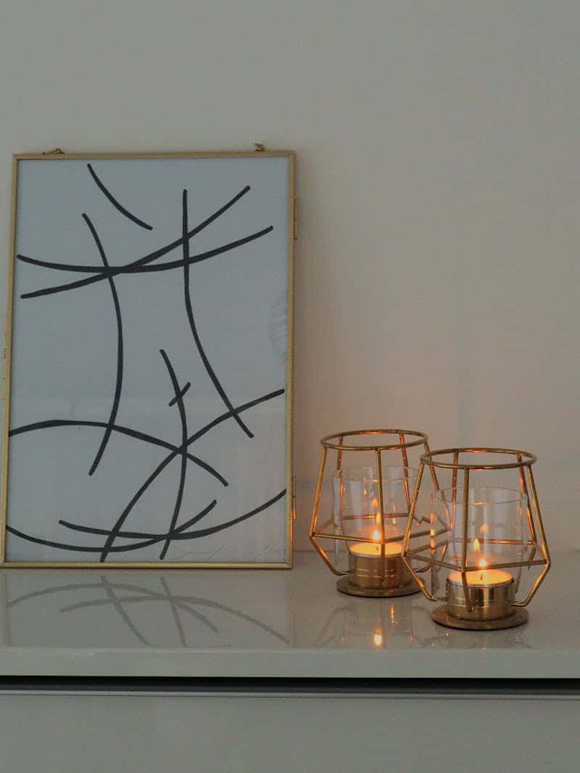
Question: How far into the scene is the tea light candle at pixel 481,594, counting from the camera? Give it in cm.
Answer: Its depth is about 80.9 centimetres.

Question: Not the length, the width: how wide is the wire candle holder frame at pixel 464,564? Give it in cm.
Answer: roughly 8.4 centimetres

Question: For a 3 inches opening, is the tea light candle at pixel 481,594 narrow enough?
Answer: yes

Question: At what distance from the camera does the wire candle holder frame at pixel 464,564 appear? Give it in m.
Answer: About 0.801 metres from the camera.

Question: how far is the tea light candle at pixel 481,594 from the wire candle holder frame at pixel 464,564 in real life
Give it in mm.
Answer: They're about 23 millimetres apart.

